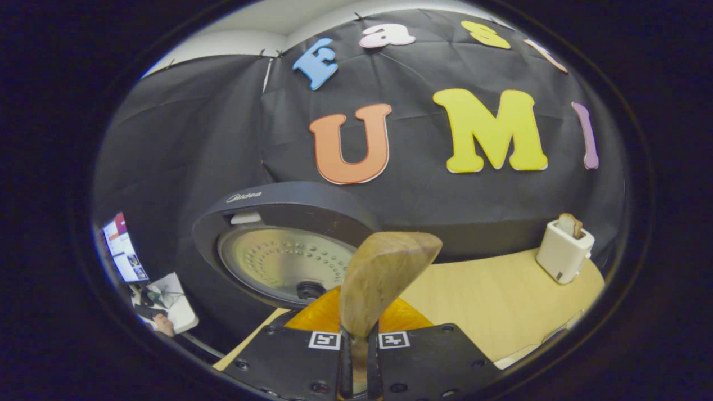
**Question:** The spoon at <385, 279> is how far from the camera? Answer in inches. Use a full sentence.
**Answer:** The scene depth at the spoon at <385, 279> is 2.9 in.

**Question:** The spot at <405, 128> is how far from the camera? Answer in inches. Use a full sentence.
**Answer:** The scene depth at the spot at <405, 128> is 22.9 in.

**Question:** The spot at <472, 166> is how far from the camera? Answer in inches. Use a full sentence.
**Answer:** The scene depth at the spot at <472, 166> is 19.6 in.

**Question:** The spot at <343, 91> is how far from the camera? Answer in inches. Use a full sentence.
**Answer:** The scene depth at the spot at <343, 91> is 26.0 in.

**Question:** The spot at <237, 118> is how far from the camera? Answer in inches. Use a full sentence.
**Answer:** The scene depth at the spot at <237, 118> is 28.7 in.

**Question:** The spot at <311, 309> is how far from the camera? Answer in inches. Use a full sentence.
**Answer:** The scene depth at the spot at <311, 309> is 3.6 in.

**Question:** dist the spoon at <385, 279> to the spot at <475, 237>? Answer in inches. Use a full sentence.
**Answer:** Going straight from the spoon at <385, 279> to the spot at <475, 237> covers 23.9 in.

